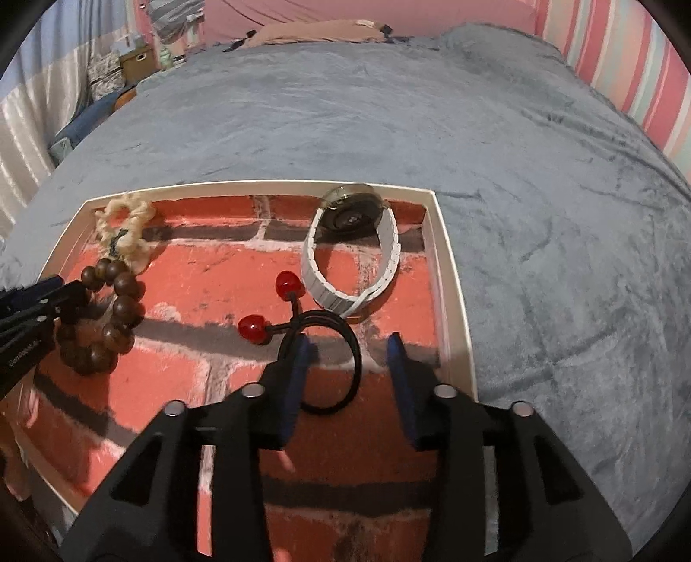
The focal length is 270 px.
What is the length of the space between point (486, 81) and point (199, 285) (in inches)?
33.44

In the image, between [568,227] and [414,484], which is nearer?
[414,484]

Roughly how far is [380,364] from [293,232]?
10.7 cm

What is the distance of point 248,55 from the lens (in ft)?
2.168

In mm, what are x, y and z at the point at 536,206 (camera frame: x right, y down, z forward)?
(199, -72, 220)

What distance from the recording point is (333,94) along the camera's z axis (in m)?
0.350

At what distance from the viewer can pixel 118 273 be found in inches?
5.46

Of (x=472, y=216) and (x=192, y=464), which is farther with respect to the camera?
(x=472, y=216)

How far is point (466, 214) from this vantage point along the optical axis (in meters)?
0.205

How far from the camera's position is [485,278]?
0.169 meters

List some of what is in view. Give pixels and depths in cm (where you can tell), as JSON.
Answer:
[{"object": "cream scrunchie", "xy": [125, 228], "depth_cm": 15.2}, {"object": "dark wooden bead bracelet", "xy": [123, 309]}, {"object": "white-strapped watch", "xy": [352, 255], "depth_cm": 17.4}]

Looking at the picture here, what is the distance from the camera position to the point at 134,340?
13.1cm

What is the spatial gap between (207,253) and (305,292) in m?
0.080

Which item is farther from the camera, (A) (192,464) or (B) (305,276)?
(B) (305,276)

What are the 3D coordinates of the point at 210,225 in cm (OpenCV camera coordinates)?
(-10.6, -3.9, 18.8)

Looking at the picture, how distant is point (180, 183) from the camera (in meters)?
0.226

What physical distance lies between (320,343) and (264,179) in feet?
0.519

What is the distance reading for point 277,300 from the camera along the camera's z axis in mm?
154
